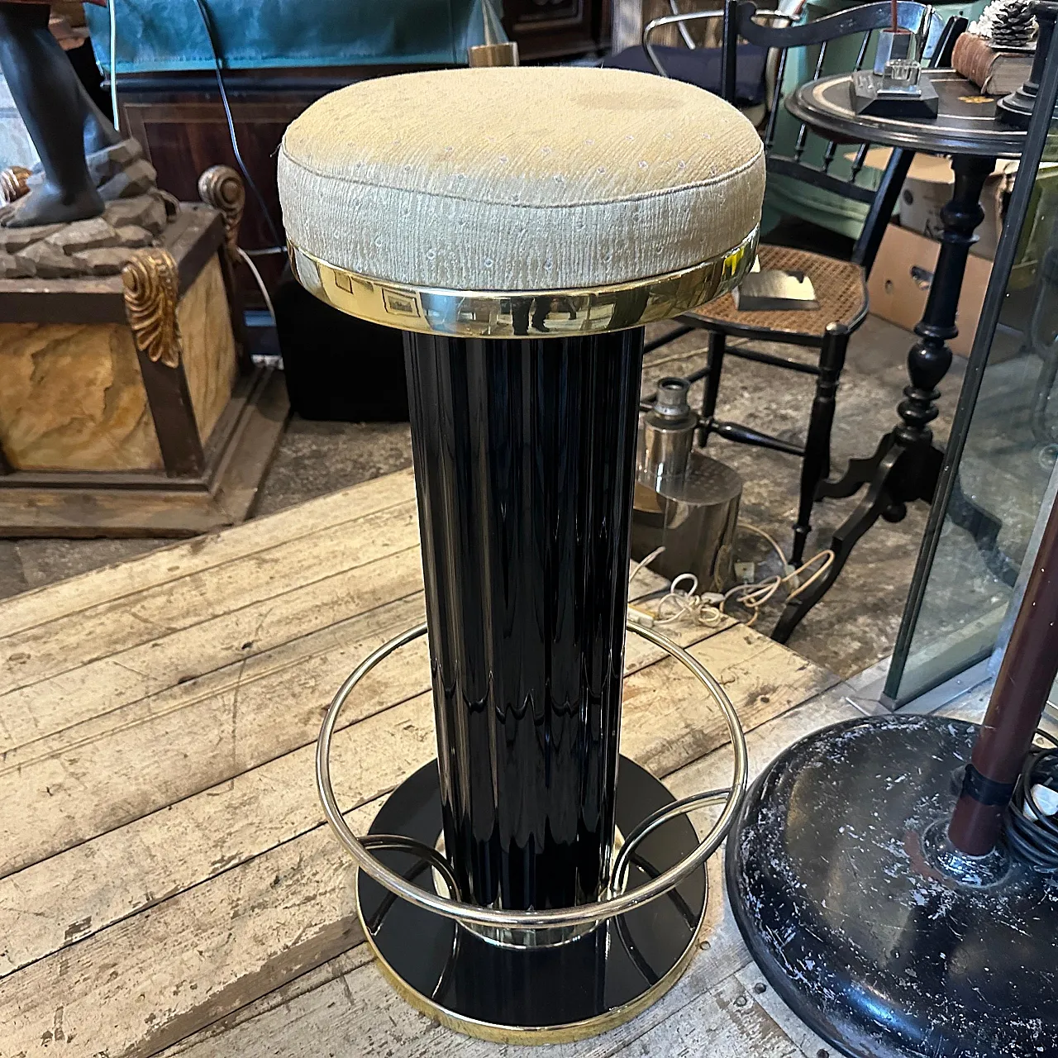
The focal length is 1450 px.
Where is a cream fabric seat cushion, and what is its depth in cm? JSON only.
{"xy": [520, 177], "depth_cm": 114.7}
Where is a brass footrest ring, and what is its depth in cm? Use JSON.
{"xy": [551, 913], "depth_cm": 133.1}
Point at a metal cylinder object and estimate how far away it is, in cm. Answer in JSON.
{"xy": [683, 496], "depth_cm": 215.5}
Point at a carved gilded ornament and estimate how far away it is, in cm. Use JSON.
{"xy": [154, 304], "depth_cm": 220.0}
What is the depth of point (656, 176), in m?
1.162
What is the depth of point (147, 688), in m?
1.742
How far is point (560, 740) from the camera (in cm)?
139.0
